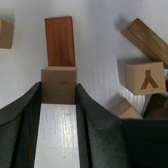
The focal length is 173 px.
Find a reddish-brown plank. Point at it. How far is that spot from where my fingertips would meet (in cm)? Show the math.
Where the fingertips would meet: pixel (58, 86), depth ~ 14.9 cm
Reddish-brown plank: pixel (60, 41), depth ~ 18.6 cm
Forward = object depth - fingertip depth = 18.6 - 14.9 = 3.7 cm
Right of the fingertips ~ 0.0 cm
Down from the fingertips ~ -4.5 cm
Total distance = sqrt(forward**2 + right**2 + down**2) = sqrt(3.7**2 + 0.0**2 + (-4.5)**2) = 5.8 cm
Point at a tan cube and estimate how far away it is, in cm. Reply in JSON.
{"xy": [58, 83], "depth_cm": 14.3}
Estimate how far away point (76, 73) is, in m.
0.142
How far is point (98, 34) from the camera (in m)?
0.195
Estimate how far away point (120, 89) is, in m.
0.197
